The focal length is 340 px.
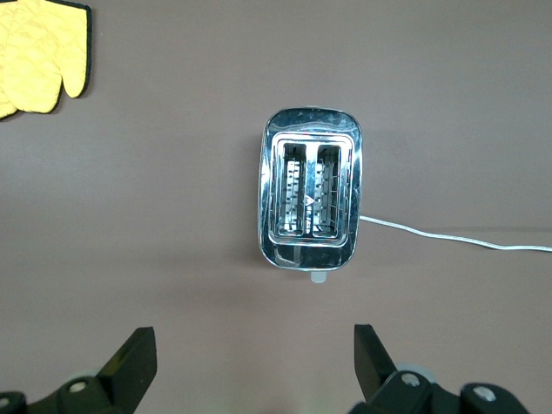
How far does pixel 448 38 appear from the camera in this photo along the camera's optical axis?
66.8 centimetres

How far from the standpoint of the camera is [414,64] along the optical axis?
67.3cm

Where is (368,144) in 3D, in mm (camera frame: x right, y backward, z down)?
(188, -683, -127)

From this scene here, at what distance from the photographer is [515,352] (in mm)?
693

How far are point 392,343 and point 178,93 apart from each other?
2.241 ft

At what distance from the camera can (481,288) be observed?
69.0 centimetres

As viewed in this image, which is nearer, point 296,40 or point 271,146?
point 271,146

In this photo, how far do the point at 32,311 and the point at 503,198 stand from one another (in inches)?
40.20

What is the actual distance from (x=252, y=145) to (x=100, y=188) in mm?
331

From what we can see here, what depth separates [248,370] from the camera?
714 millimetres

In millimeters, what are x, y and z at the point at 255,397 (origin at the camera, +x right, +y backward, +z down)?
(-44, -716, 407)

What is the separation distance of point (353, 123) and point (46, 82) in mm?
619

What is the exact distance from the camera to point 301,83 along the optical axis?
682 millimetres

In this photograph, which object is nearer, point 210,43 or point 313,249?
point 313,249

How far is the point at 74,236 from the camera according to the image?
0.71 metres

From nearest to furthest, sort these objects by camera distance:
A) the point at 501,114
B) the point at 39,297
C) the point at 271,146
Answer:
the point at 271,146 < the point at 501,114 < the point at 39,297

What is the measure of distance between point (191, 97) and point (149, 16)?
185mm

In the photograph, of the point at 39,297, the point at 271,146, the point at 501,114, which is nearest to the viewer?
the point at 271,146

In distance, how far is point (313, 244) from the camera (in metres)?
0.51

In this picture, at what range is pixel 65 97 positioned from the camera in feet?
2.29

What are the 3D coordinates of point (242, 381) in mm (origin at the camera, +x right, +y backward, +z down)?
(-72, -715, 373)

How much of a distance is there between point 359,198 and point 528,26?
0.53 m

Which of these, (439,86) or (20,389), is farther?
(20,389)
